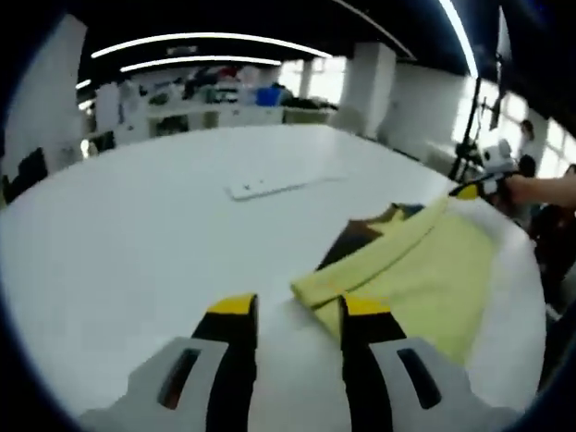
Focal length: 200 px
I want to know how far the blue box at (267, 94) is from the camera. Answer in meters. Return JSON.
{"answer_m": 2.11}
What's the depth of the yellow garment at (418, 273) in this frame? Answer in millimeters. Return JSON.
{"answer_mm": 187}
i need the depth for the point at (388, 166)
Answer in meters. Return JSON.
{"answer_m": 0.53}
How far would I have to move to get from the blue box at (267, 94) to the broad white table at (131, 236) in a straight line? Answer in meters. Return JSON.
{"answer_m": 2.45}
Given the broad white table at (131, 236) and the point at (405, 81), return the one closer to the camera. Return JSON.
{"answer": "broad white table at (131, 236)"}
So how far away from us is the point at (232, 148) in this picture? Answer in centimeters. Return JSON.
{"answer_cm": 51}
